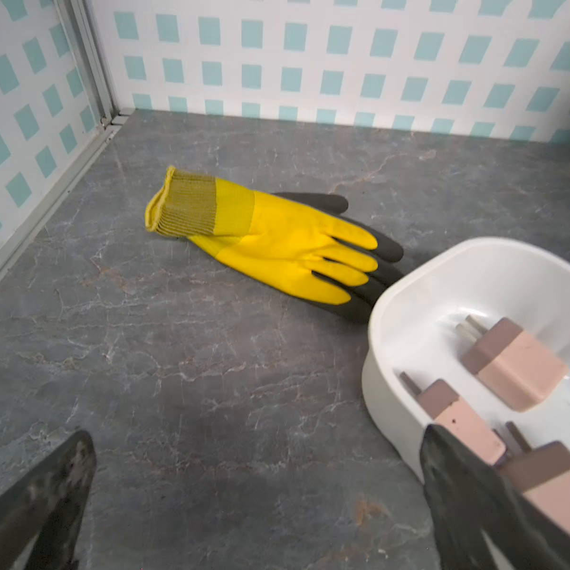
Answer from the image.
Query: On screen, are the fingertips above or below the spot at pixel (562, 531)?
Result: Above
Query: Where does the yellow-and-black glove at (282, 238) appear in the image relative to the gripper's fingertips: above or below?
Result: Above
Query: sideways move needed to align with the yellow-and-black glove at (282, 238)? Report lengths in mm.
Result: Right by 28 mm
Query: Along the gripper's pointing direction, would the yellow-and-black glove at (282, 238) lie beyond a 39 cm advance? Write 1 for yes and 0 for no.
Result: 0
